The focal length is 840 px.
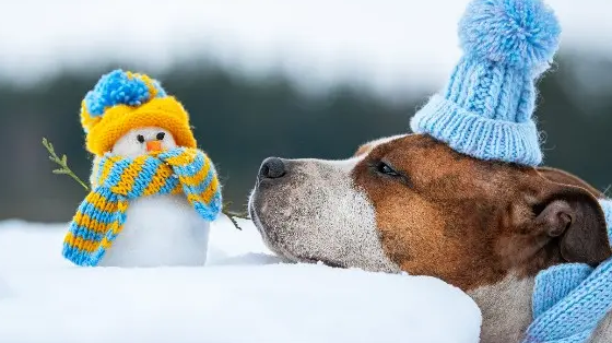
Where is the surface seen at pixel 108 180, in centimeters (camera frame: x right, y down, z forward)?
(-60, 3, 256)

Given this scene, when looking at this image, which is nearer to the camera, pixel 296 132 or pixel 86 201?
pixel 86 201

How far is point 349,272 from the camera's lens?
213 cm

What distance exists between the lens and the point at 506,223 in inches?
102

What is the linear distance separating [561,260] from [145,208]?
50.8 inches

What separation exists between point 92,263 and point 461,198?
114cm

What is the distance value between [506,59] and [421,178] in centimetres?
45

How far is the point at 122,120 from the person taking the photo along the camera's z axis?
2690mm

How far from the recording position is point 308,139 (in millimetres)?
19884

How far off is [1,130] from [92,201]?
803 inches

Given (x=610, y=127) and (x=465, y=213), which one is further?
(x=610, y=127)

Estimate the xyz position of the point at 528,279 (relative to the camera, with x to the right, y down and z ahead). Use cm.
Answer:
(68, 33, 259)

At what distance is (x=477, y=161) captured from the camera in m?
2.63

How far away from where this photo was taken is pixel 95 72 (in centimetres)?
1917

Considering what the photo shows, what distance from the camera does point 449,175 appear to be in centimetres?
261

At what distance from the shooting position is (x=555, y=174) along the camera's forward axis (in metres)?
3.23

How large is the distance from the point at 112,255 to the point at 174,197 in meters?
0.26

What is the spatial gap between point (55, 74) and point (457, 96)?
1867 cm

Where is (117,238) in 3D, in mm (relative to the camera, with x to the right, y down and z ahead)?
(-580, 207, 2590)

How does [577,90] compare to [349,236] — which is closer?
[349,236]

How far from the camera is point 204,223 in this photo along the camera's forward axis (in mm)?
2708
